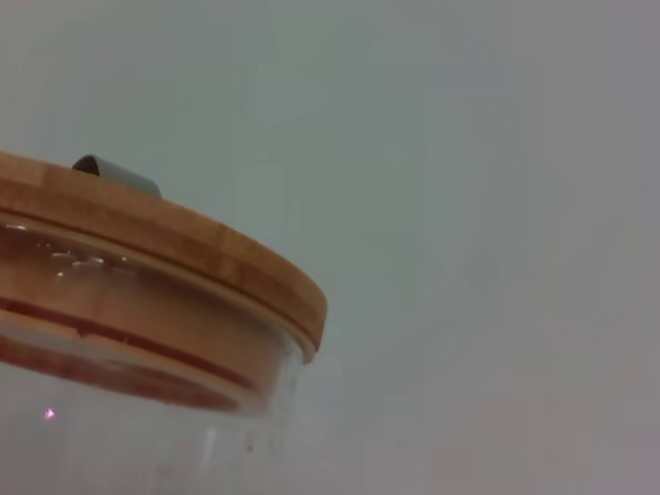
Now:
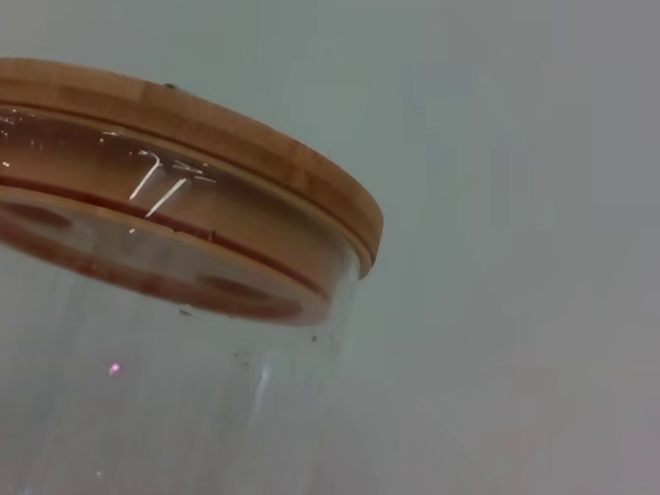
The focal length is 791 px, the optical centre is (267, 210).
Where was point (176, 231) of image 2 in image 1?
[87, 334]
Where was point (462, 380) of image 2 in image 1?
[420, 462]
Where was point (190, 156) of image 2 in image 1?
[102, 248]
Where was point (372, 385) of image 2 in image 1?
[324, 470]
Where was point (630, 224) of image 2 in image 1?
[588, 290]
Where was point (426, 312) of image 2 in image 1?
[379, 388]
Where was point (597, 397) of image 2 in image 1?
[562, 477]
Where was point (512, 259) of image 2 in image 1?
[468, 329]
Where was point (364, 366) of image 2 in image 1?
[315, 448]
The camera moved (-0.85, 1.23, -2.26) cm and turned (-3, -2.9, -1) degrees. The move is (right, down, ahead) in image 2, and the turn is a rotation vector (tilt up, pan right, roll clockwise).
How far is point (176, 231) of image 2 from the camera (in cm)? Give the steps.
Same point in image 1: (87, 334)
Lens distortion: small
With the camera's turn undone = (87, 334) rotated by (3, 2.9, 1) degrees = (128, 288)
Disparity in y = 288 - 231 = 57 px
Pixels from centre = 288 - 210 = 78 px
Depth = (focal length * move down - pixels from centre * move ahead) / disparity = (791 * 1.23 - 78 * (-2.26)) / 57 = (972.93 - (-176.28)) / 57 = 1149.21 / 57 = 20.2 cm
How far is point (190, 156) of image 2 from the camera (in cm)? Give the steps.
Same point in image 1: (102, 248)
Lens distortion: small
With the camera's turn undone = (102, 248) rotated by (3, 2.9, 1) degrees = (143, 204)
Disparity in y = 204 - 156 = 48 px
Pixels from centre = 204 - 210 = -6 px
Depth = (focal length * move down - pixels from centre * move ahead) / disparity = (791 * 1.23 - (-6) * (-2.26)) / 48 = (972.93 - 13.56) / 48 = 959.37 / 48 = 20.0 cm
